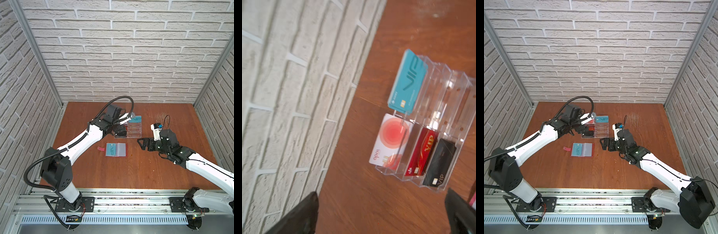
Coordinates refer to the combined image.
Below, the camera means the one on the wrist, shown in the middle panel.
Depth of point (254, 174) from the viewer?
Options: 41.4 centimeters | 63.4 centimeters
41.4 centimeters
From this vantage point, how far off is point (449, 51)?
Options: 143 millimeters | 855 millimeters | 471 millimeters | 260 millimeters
260 millimeters
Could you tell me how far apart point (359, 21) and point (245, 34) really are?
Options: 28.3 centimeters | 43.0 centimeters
28.3 centimeters
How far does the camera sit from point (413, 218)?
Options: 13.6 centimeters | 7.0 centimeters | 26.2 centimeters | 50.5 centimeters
26.2 centimeters
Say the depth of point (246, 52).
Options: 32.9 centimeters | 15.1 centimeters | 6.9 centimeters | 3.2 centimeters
32.9 centimeters
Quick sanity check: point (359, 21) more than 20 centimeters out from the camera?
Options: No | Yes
Yes
